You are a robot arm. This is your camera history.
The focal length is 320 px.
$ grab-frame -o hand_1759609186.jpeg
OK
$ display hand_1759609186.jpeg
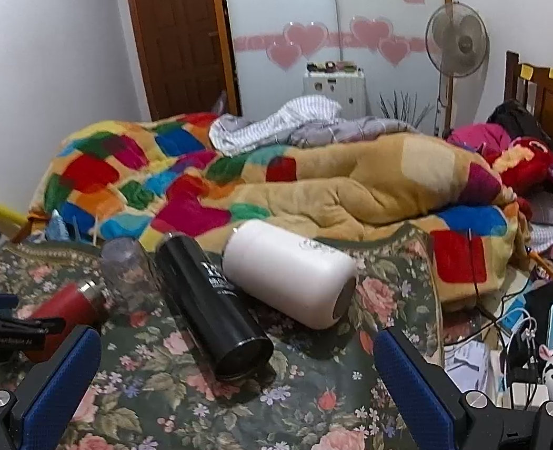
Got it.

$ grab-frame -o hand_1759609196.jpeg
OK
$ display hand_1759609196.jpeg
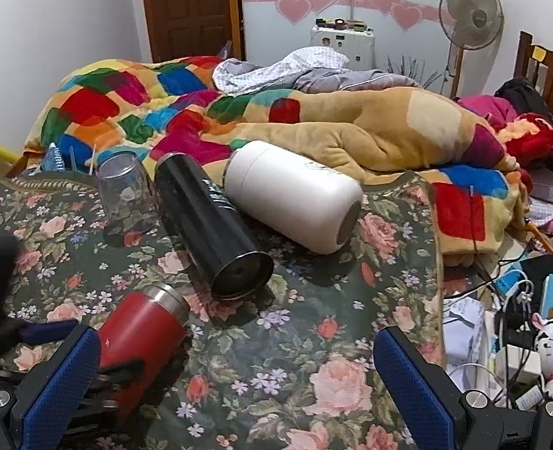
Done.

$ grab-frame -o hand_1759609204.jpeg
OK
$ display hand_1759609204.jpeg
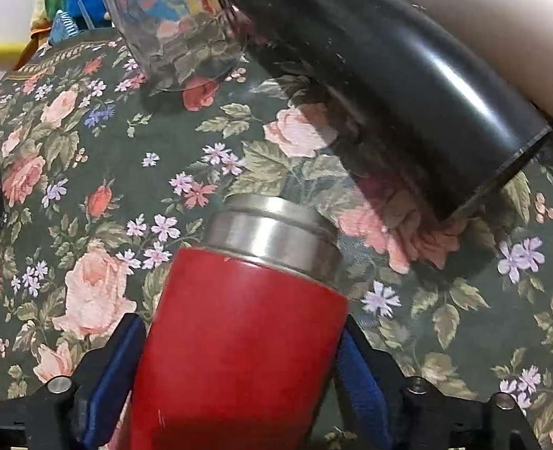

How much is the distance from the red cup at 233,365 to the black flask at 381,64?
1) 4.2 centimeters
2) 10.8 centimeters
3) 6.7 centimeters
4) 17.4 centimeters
2
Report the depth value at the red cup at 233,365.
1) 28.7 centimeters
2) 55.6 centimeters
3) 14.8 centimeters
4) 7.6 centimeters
4
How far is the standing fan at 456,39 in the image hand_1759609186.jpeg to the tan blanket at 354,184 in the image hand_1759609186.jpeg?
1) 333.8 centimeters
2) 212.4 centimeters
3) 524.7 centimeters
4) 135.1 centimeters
4
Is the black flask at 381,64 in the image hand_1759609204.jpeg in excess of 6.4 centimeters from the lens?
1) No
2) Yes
2
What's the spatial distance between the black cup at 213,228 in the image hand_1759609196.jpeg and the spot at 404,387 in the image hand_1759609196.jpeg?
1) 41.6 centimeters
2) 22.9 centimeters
2
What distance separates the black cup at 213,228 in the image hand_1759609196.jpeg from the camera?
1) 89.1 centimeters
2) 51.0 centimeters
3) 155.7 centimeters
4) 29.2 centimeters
4
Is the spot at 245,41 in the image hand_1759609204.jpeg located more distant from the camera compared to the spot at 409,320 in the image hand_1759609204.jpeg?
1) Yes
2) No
1
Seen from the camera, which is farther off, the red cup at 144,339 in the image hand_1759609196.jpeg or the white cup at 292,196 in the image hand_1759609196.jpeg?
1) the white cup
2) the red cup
1
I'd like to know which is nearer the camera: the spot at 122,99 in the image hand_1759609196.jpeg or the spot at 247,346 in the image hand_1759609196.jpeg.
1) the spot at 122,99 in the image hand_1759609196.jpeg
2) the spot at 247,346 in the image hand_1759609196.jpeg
2
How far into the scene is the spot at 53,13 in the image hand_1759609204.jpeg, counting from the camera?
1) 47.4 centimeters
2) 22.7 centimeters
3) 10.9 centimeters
1
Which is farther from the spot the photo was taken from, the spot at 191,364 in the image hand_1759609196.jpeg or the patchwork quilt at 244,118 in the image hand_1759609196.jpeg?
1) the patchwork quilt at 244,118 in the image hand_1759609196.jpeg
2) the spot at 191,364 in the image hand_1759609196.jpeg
1
